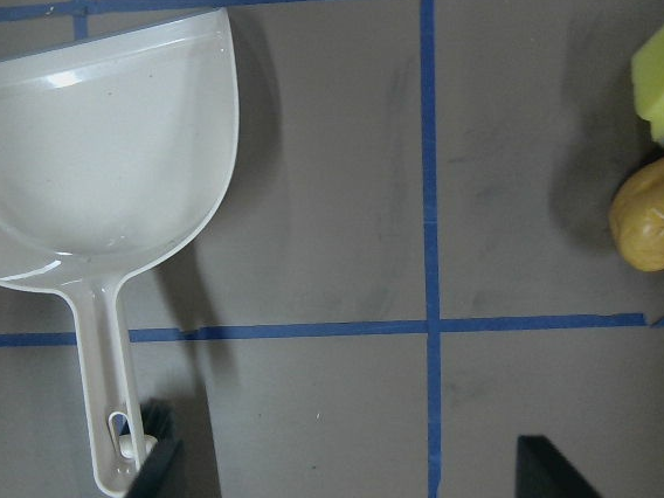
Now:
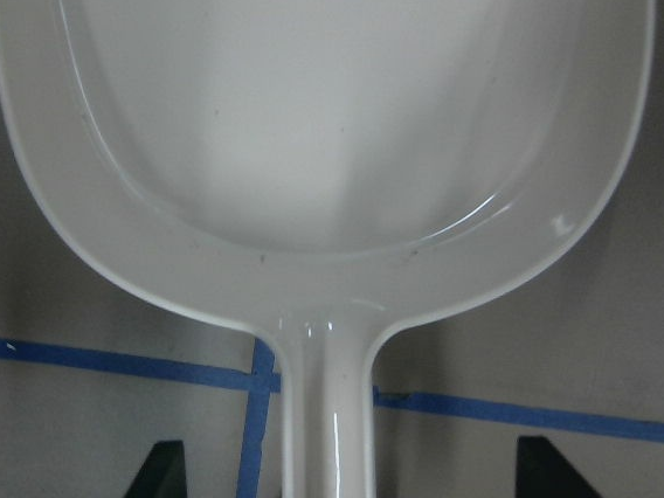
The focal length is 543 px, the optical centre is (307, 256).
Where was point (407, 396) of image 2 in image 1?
[196, 331]
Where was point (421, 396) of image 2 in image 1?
[205, 330]
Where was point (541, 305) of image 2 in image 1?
[262, 261]
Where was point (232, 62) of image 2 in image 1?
[51, 152]
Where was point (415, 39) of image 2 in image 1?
[149, 121]
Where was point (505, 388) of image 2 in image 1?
[254, 316]
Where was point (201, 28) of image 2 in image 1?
[31, 137]
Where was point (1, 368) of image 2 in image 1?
out of view
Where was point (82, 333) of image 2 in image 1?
out of view
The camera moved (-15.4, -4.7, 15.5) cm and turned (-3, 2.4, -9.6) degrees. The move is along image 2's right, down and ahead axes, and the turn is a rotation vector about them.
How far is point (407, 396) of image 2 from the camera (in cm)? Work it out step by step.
Same point in image 1: (196, 331)
Lens distortion: small
Corrected for the turn = (196, 331) rotated by (3, -2.4, 9.6) degrees = (164, 281)
Parallax in x = 164 - 407 = -243 px
Pixels from centre = 164 - 307 = -143 px
Depth = (focal length * move right - pixels from centre * move ahead) / parallax = (543 * (-15.4) - (-143) * 15.5) / (-243) = (-8362.2 - (-2216.5)) / (-243) = -6145.7 / (-243) = 25.3 cm
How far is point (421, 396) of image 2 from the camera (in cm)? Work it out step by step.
Same point in image 1: (205, 330)
Lens distortion: small
Corrected for the turn = (205, 330) rotated by (3, -2.4, 9.6) degrees = (173, 282)
Parallax in x = 173 - 421 = -248 px
Pixels from centre = 173 - 307 = -134 px
Depth = (focal length * move right - pixels from centre * move ahead) / parallax = (543 * (-15.4) - (-134) * 15.5) / (-248) = (-8362.2 - (-2077)) / (-248) = -6285.2 / (-248) = 25.3 cm
